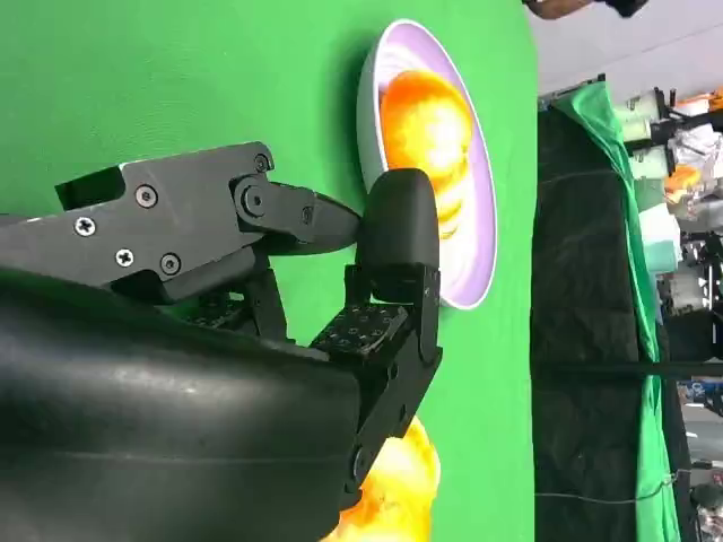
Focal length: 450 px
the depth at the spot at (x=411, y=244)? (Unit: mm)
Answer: 126
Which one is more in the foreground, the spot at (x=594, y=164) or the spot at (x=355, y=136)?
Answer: spot at (x=355, y=136)
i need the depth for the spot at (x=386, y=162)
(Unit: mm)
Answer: 262
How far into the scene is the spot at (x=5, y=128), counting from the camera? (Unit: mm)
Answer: 122
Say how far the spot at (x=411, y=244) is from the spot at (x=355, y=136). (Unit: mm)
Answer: 170
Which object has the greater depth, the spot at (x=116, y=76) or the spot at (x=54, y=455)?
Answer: spot at (x=116, y=76)
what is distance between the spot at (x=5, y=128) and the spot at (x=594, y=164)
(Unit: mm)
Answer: 1284
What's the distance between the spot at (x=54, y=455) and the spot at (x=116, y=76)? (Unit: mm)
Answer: 148
